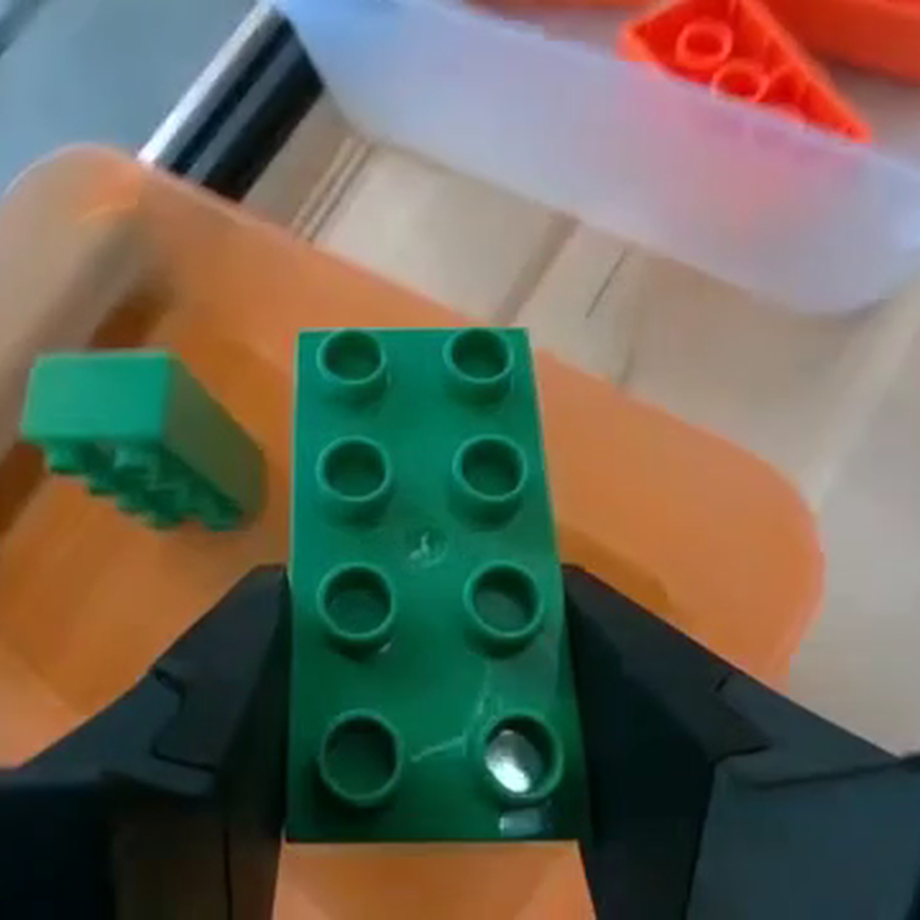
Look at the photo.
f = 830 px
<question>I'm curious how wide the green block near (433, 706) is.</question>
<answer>It's about 1.2 inches across.</answer>
